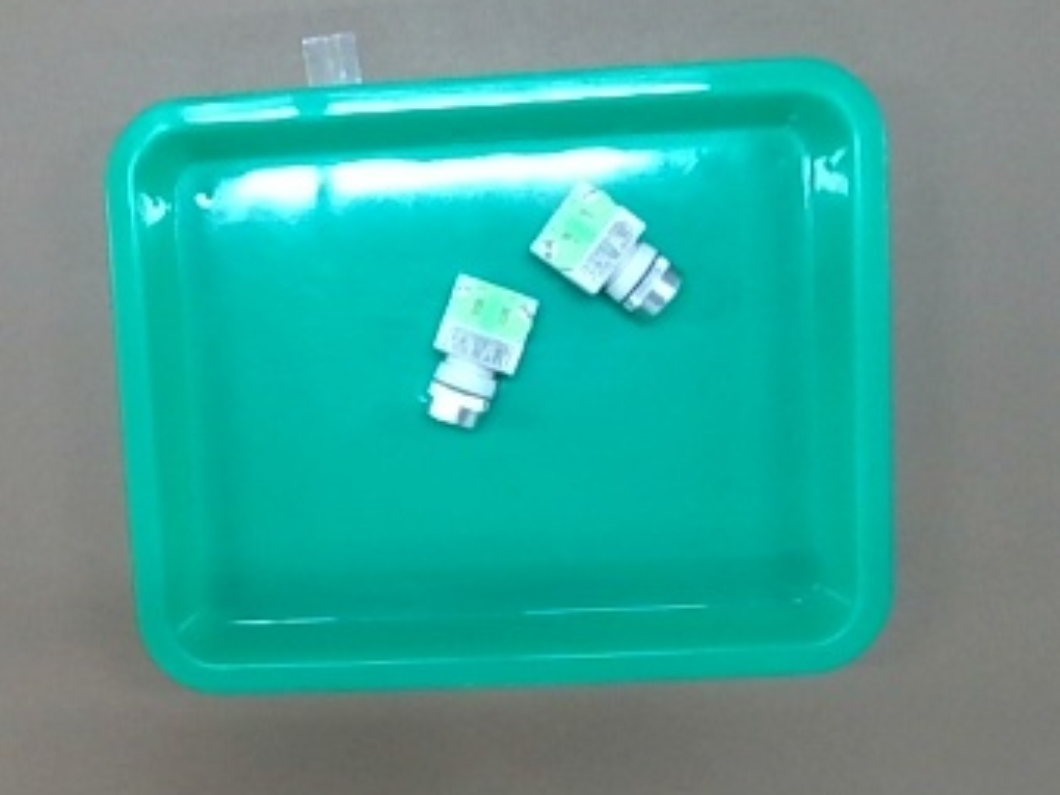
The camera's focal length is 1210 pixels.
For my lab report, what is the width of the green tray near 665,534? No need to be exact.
34cm.
